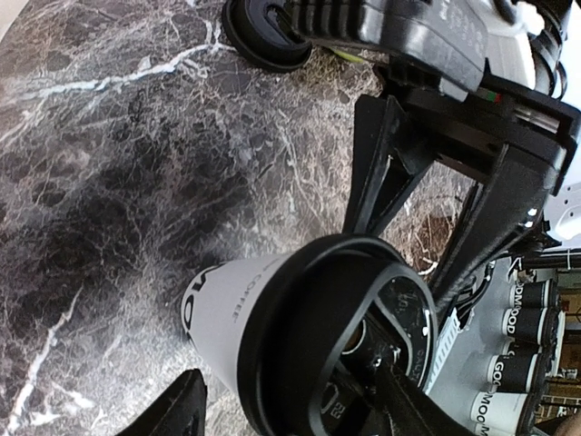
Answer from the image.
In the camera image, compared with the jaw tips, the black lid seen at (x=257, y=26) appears higher.
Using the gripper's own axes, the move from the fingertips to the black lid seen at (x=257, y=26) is 2.3 centimetres left, 13.8 centimetres up and 18.7 centimetres forward.
